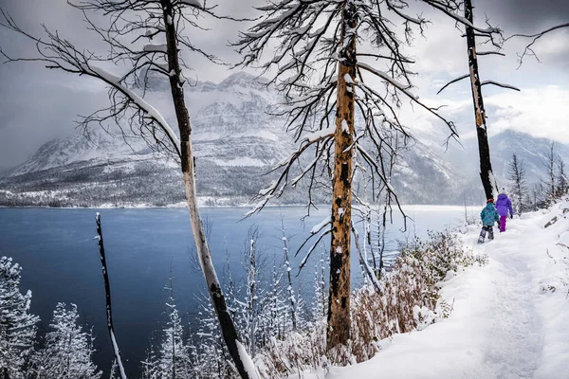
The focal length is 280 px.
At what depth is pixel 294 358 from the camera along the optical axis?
471 cm

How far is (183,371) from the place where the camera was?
29.0m

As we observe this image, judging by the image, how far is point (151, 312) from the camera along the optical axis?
1622 inches

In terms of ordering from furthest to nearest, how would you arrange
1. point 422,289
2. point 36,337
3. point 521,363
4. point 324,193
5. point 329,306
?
1. point 36,337
2. point 324,193
3. point 422,289
4. point 329,306
5. point 521,363

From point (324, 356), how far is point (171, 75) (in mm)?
4425

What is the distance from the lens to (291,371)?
4363 millimetres

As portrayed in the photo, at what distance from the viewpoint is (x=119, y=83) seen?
12.5ft

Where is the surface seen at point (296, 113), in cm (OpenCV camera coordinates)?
(23, -147, 534)

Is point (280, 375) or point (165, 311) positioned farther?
point (165, 311)

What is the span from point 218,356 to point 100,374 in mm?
15111

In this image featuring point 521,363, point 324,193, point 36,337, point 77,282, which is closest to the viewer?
point 521,363

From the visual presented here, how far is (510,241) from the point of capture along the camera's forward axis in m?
9.27

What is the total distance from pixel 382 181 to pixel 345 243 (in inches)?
50.4

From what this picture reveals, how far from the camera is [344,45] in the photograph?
3.48 meters

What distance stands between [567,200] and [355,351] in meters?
12.0

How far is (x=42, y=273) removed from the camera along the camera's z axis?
5556cm

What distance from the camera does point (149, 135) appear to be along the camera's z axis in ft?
15.6

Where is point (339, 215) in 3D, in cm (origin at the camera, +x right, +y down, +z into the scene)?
(83, 40, 422)

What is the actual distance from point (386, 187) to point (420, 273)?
3.27 metres

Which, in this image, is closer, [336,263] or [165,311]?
[336,263]

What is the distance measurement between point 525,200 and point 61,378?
221 feet

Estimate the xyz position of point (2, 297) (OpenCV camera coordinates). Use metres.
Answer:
(-20.27, 7.73, 19.95)

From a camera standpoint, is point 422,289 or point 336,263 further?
point 422,289
